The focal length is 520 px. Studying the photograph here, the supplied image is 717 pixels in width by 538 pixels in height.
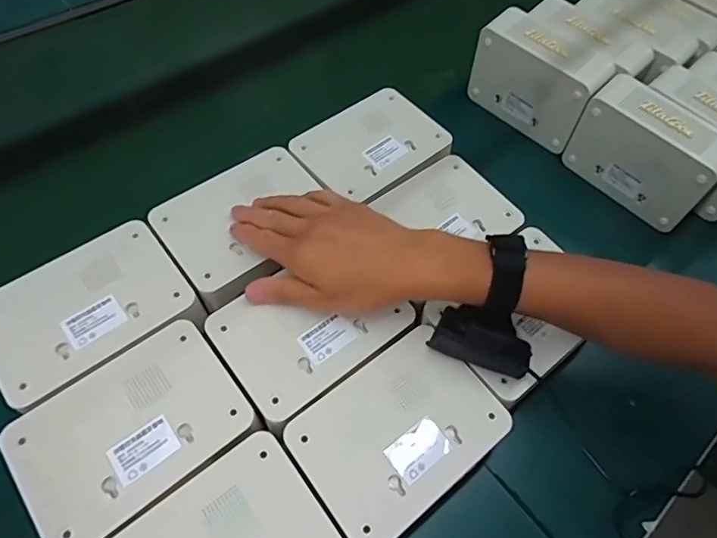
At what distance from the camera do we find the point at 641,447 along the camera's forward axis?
41.5 cm

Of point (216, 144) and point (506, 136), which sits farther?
point (216, 144)

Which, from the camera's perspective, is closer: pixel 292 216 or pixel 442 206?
pixel 292 216

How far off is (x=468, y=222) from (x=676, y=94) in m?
0.243

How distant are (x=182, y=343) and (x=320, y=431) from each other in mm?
123

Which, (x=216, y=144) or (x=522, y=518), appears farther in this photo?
(x=216, y=144)

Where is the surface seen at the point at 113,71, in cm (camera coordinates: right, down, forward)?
(-33.6, -27.4, 72.7)

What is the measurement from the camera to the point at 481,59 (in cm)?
55.4

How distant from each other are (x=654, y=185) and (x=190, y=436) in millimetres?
466

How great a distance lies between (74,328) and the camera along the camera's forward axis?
0.404 m

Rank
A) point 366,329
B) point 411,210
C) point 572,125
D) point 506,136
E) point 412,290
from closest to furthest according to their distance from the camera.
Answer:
1. point 412,290
2. point 366,329
3. point 411,210
4. point 572,125
5. point 506,136

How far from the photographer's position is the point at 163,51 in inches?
30.20

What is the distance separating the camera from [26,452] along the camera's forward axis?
0.361m

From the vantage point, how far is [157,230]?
0.450 meters

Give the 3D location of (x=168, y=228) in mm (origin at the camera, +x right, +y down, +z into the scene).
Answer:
(-160, -35, 451)

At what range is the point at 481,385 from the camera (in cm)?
39.0

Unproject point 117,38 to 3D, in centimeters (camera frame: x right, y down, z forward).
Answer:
(-32.6, -31.6, 71.7)

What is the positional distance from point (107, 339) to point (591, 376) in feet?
1.291

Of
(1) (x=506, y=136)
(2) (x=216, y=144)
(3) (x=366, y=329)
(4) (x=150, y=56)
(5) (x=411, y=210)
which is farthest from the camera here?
(2) (x=216, y=144)

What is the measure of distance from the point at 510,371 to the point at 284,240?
19.7cm

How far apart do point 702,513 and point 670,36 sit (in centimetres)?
76.6

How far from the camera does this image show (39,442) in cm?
36.5

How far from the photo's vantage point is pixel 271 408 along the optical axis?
38.1 centimetres
